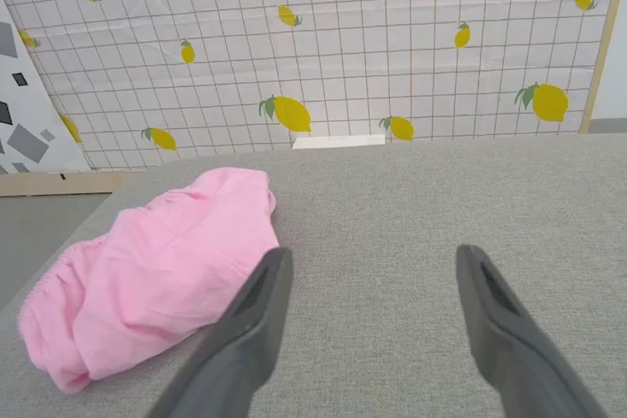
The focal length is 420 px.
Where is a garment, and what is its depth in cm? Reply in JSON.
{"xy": [139, 285], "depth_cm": 23.5}
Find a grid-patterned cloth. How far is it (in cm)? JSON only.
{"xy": [363, 58], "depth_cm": 89.2}
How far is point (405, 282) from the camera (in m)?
0.29
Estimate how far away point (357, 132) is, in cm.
99.7
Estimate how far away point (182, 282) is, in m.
0.24
